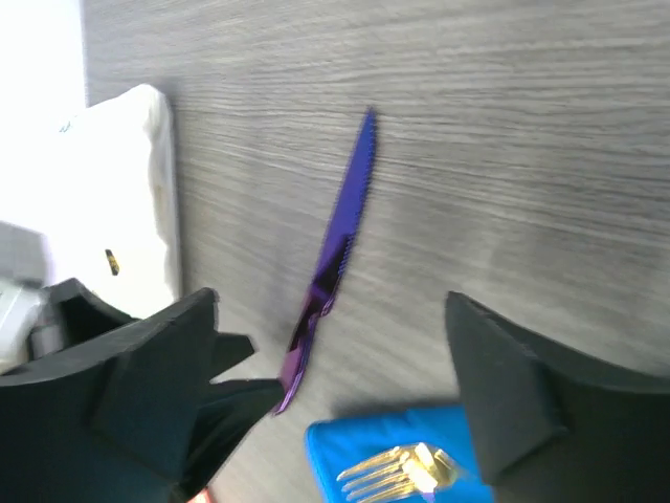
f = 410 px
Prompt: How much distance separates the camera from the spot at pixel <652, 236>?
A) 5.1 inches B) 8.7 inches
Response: A)

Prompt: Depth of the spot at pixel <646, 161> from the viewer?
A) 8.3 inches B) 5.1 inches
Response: B)

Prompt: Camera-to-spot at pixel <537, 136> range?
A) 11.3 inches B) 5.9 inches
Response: B)

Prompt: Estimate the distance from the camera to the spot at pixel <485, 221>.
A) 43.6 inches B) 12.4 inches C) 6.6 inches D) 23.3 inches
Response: C)

